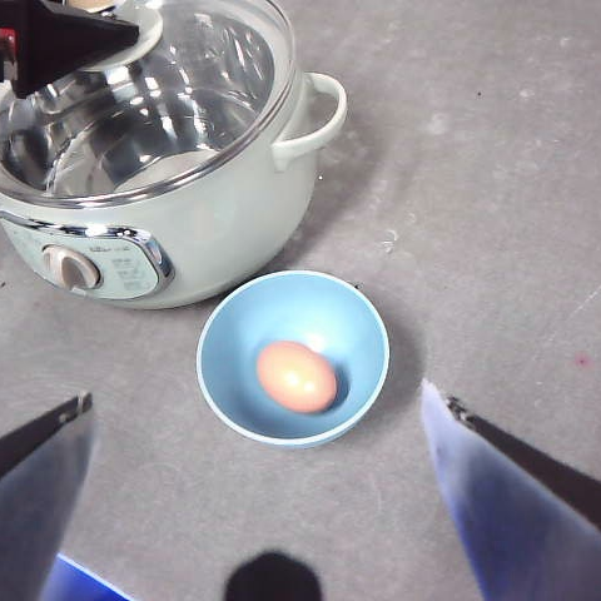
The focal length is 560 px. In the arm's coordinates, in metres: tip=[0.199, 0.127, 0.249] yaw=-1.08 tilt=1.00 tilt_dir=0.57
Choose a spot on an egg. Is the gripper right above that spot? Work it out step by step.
Egg: at (294, 377)
Where the gripper would land: (311, 586)
Offset right in the image ≈ -0.004 m
Offset up in the image ≈ 0.113 m
Image right, in the arm's axes = (cos(yaw), sin(yaw)) = (cos(-1.08), sin(-1.08)) = (0.471, -0.882)
Image up, in the arm's axes = (-sin(yaw), cos(yaw)) = (0.882, 0.471)
Move = offset right × image right + offset up × image up = -0.004 × (0.471, -0.882) + 0.113 × (0.882, 0.471) = (0.098, 0.057) m
Target = tip + move = (0.199, 0.127) + (0.098, 0.057) = (0.297, 0.184) m
Length of the move = √(0.098² + 0.057²) = 0.113 m
Lined up (within 0.02 m)? 0.113 ≥ 0.02, so no
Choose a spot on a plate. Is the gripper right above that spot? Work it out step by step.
Plate: at (231, 377)
Where the gripper would land: (311, 586)
Offset right in the image ≈ -0.048 m
Offset up in the image ≈ 0.121 m
Image right, in the arm's axes = (cos(yaw), sin(yaw)) = (cos(-1.08), sin(-1.08)) = (0.471, -0.882)
Image up, in the arm's axes = (-sin(yaw), cos(yaw)) = (0.882, 0.471)
Move = offset right × image right + offset up × image up = -0.048 × (0.471, -0.882) + 0.121 × (0.882, 0.471) = (0.084, 0.099) m
Target = tip + move = (0.199, 0.127) + (0.084, 0.099) = (0.283, 0.226) m
Length of the move = √(0.084² + 0.099²) = 0.130 m
Lined up (within 0.02 m)? 0.130 ≥ 0.02, so no
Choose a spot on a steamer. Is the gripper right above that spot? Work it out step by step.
Steamer: at (218, 239)
Where the gripper would land: (311, 586)
Offset right in the image ≈ -0.049 m
Offset up in the image ≈ 0.193 m
Image right, in the arm's axes = (cos(yaw), sin(yaw)) = (cos(-1.08), sin(-1.08)) = (0.471, -0.882)
Image up, in the arm's axes = (-sin(yaw), cos(yaw)) = (0.882, 0.471)
Move = offset right × image right + offset up × image up = -0.049 × (0.471, -0.882) + 0.193 × (0.882, 0.471) = (0.147, 0.134) m
Target = tip + move = (0.199, 0.127) + (0.147, 0.134) = (0.346, 0.261) m
Length of the move = √(0.147² + 0.134²) = 0.199 m
Lined up (within 0.02 m)? 0.199 ≥ 0.02, so no
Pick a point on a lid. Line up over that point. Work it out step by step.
Lid: at (218, 88)
Where the gripper would land: (311, 586)
Offset right in the image ≈ -0.059 m
Offset up in the image ≈ 0.365 m
Image right, in the arm's axes = (cos(yaw), sin(yaw)) = (cos(-1.08), sin(-1.08)) = (0.471, -0.882)
Image up, in the arm's axes = (-sin(yaw), cos(yaw)) = (0.882, 0.471)
Move = offset right × image right + offset up × image up = -0.059 × (0.471, -0.882) + 0.365 × (0.882, 0.471) = (0.294, 0.224) m
Target = tip + move = (0.199, 0.127) + (0.294, 0.224) = (0.493, 0.351) m
Length of the move = √(0.294² + 0.224²) = 0.370 m
Lined up before the move (within 0.02 m)? 0.370 ≥ 0.02, so no
